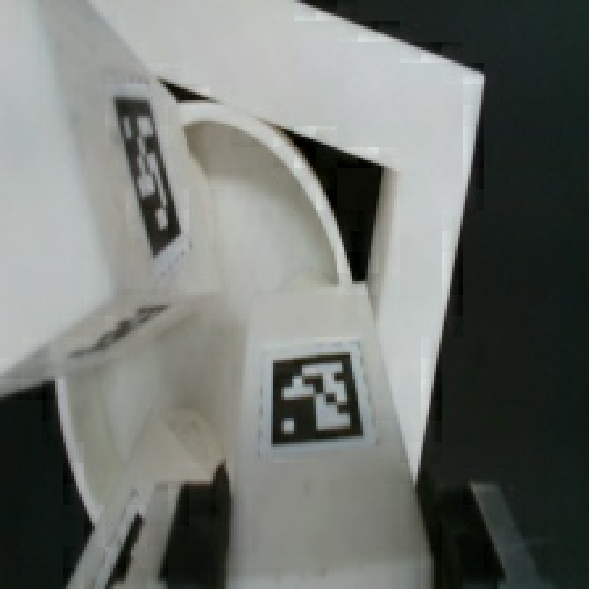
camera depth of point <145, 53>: 12cm.
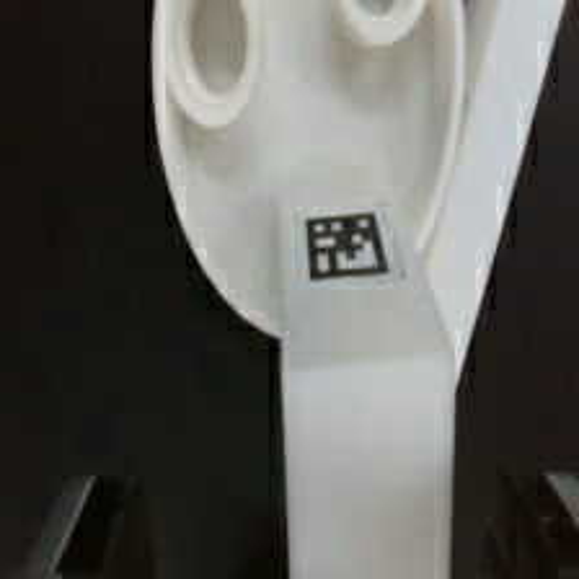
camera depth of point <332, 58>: 15cm.
